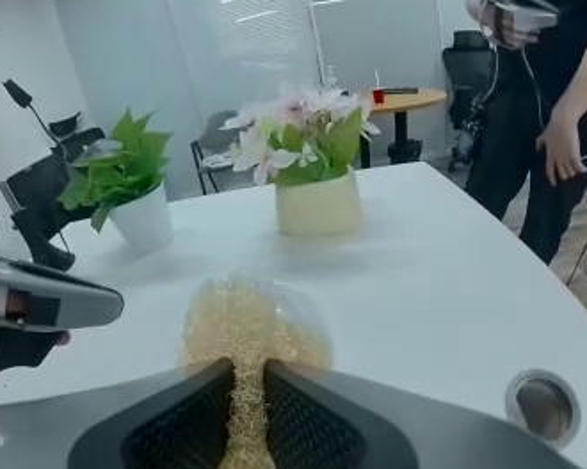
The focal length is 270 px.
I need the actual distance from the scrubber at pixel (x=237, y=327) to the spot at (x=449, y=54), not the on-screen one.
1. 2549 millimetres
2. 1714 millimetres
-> 1
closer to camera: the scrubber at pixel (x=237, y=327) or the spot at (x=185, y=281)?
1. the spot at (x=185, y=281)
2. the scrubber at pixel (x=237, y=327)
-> 2
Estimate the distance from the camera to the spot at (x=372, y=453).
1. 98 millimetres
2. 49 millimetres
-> 2
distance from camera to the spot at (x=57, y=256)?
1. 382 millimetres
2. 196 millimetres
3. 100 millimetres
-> 1
